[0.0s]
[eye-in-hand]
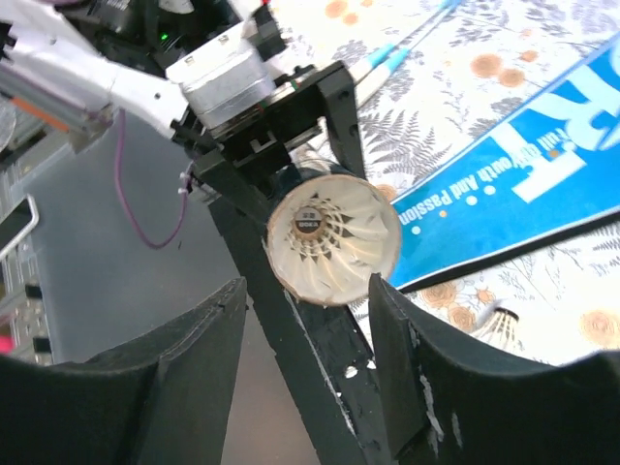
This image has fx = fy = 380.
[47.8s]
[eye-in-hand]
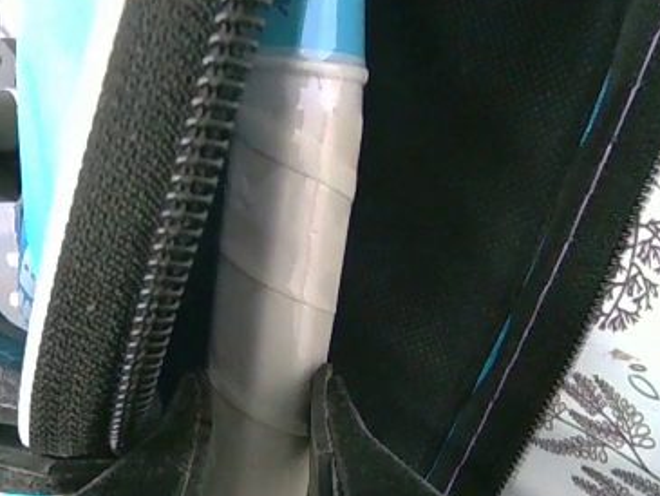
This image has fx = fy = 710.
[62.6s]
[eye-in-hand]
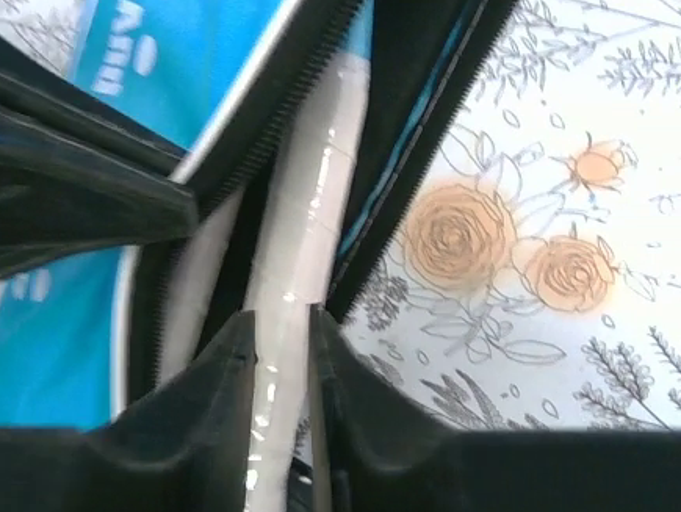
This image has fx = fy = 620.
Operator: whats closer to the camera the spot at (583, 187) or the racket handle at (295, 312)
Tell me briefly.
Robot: The racket handle at (295, 312), I think.
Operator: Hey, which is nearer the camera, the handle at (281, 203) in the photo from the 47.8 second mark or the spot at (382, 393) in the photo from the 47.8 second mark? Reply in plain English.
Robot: Closer: the handle at (281, 203) in the photo from the 47.8 second mark
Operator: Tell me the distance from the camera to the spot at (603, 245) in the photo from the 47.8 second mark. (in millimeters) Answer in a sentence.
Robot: The spot at (603, 245) in the photo from the 47.8 second mark sits about 134 mm away.
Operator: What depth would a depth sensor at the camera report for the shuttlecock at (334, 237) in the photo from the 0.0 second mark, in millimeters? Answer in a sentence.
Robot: I'd estimate 195 mm.
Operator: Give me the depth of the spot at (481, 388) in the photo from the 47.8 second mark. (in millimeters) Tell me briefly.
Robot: About 148 mm.
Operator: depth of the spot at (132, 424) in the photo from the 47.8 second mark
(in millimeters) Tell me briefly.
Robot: Roughly 83 mm.
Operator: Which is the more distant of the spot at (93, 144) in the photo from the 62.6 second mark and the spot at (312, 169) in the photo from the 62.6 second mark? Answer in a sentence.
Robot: My answer is the spot at (312, 169) in the photo from the 62.6 second mark.
